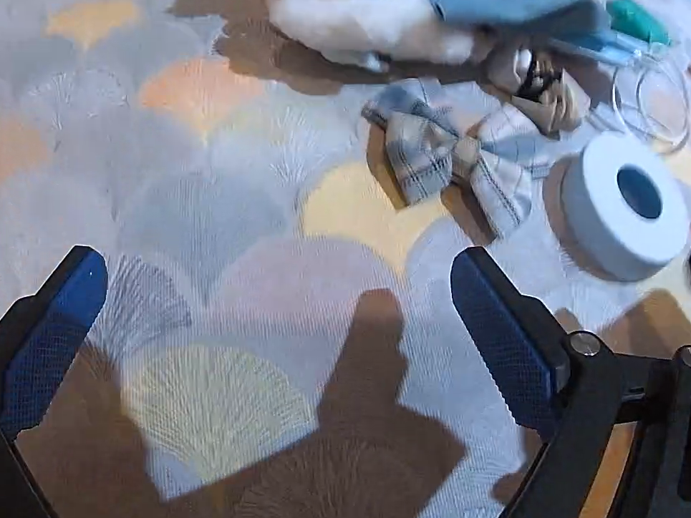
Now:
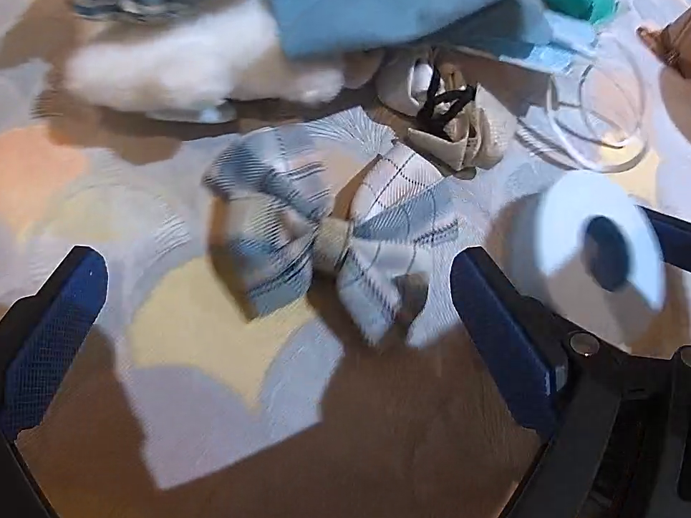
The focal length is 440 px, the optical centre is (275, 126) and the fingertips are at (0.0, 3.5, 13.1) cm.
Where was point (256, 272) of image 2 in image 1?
[412, 164]
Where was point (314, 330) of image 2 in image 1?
[447, 223]
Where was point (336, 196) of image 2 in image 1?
[461, 134]
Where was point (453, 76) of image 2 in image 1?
[545, 63]
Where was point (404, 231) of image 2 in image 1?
[515, 157]
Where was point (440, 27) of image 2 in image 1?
[540, 15]
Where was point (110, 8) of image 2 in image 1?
out of view
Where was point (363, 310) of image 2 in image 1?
[489, 199]
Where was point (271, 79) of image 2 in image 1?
[423, 40]
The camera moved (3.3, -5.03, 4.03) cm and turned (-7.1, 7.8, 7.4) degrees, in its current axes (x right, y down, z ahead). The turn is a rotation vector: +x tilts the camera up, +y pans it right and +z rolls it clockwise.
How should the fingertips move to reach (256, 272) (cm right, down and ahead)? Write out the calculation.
In image 1: (412, 164)
Lens distortion: small
Without the rotation = (412, 164) rotated by (7.1, -7.8, -7.4) degrees = (349, 96)
Disparity in y = 96 - 272 = -176 px
Pixels from centre = 96 - 126 = -30 px
Depth = (focal length * move down - pixels from centre * move ahead) / disparity = (440 * (-5.03) - (-30) * 4.03) / (-176) = (-2213.2 - (-120.9)) / (-176) = -2092.3 / (-176) = 11.9 cm
Right of the camera ~ -0.5 cm
Down from the camera ~ 4.1 cm
Offset = (right, down, depth) - fingertips = (-0.5, 4.1, 11.9) - (0.0, 3.5, 13.1) = (-0.5, 0.6, -1.2) cm
Between the fingers? yes
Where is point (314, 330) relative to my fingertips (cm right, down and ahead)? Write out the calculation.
In image 1: (447, 223)
Lens distortion: noticeable, but triangulation still works here
Without the rotation = (447, 223) rotated by (7.1, -7.8, -7.4) degrees = (386, 146)
Disparity in y = 146 - 330 = -184 px
Pixels from centre = 146 - 126 = 20 px
Depth = (focal length * move down - pixels from centre * move ahead) / disparity = (440 * (-5.03) - 20 * 4.03) / (-184) = (-2213.2 - 80.6) / (-184) = -2293.8 / (-184) = 12.5 cm
Right of the camera ~ 1.2 cm
Down from the camera ~ 6.4 cm
Offset = (right, down, depth) - fingertips = (1.2, 6.4, 12.5) - (0.0, 3.5, 13.1) = (1.2, 2.9, -0.6) cm
Between the fingers? no
